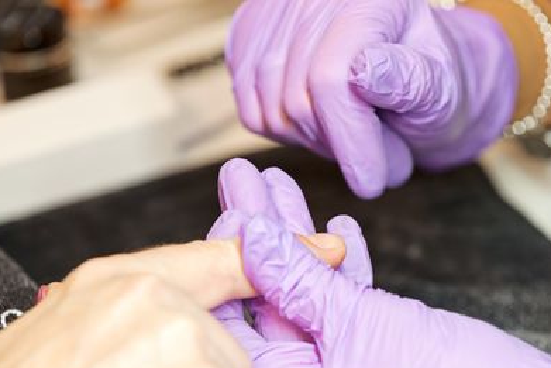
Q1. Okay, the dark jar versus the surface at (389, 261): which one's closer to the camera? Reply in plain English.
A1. It's the surface at (389, 261).

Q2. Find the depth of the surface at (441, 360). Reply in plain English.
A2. That's 58.4 cm.

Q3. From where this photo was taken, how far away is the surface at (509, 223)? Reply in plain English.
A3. Maybe 81.2 cm.

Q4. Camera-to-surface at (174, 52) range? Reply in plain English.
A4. The depth is 101.1 cm.

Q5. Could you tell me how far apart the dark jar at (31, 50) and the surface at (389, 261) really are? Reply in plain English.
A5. Roughly 31.6 cm in a straight line.

